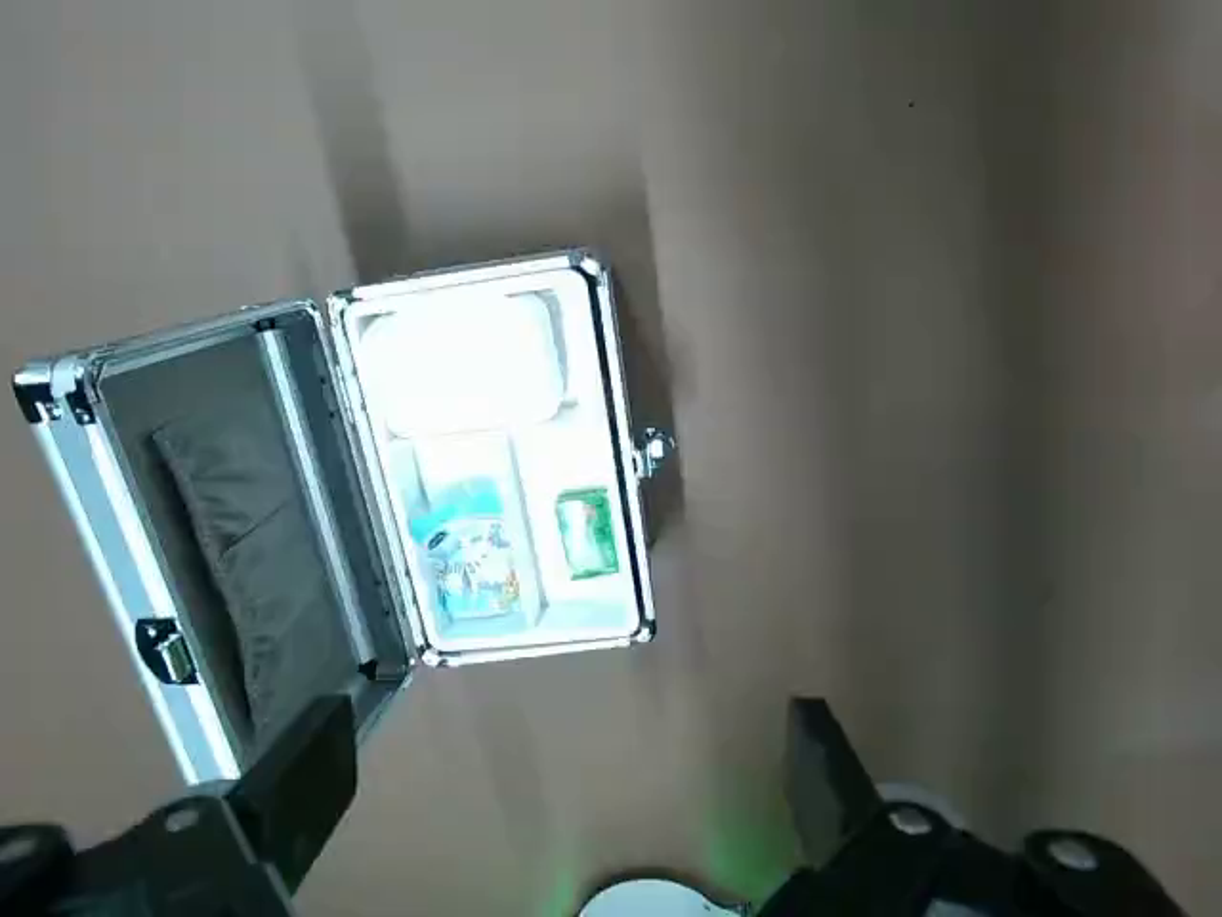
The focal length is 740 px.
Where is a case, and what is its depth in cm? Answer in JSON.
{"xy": [337, 495], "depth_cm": 46.1}
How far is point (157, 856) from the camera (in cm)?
8.9
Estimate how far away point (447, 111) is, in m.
0.50
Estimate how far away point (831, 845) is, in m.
0.11
